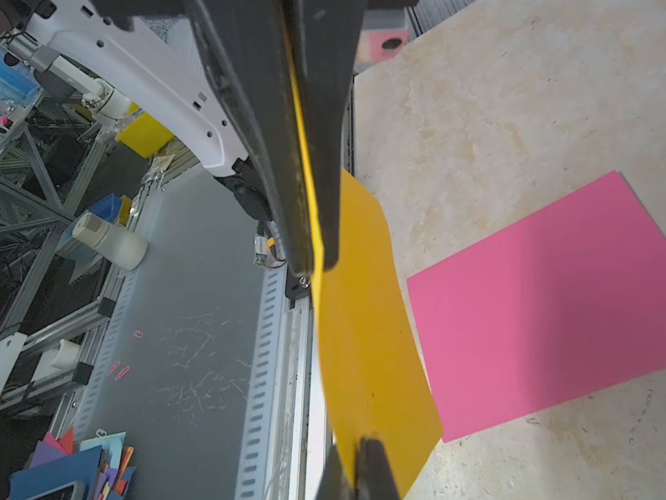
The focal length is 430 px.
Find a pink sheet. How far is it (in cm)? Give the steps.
Position in the image: (571, 303)
Edge pixels: (530, 215), (592, 392)
Span in the image = sqrt((592 - 530)^2 + (392 - 215)^2) = 188 px
Real span ≈ 14.1 cm
Depth = focal length * real span / span in the image = 430 * 14.1 / 188 = 32.2 cm
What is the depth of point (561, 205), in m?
0.373
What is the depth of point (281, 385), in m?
0.450
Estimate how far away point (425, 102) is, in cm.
55.1
